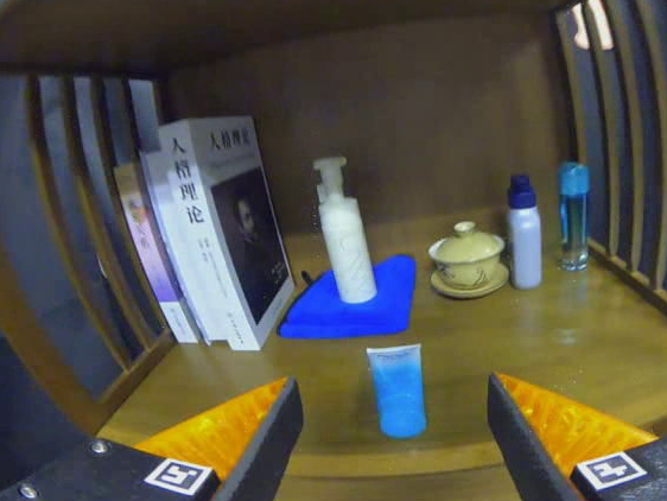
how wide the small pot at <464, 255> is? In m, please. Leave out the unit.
0.073
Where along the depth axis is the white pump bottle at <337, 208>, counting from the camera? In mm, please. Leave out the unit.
392
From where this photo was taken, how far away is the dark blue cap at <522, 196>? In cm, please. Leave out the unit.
37.8
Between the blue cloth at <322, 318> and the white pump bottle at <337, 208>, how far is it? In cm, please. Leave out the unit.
13.0
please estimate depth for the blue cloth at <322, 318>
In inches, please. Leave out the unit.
14.9
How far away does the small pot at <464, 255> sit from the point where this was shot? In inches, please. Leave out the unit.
15.3
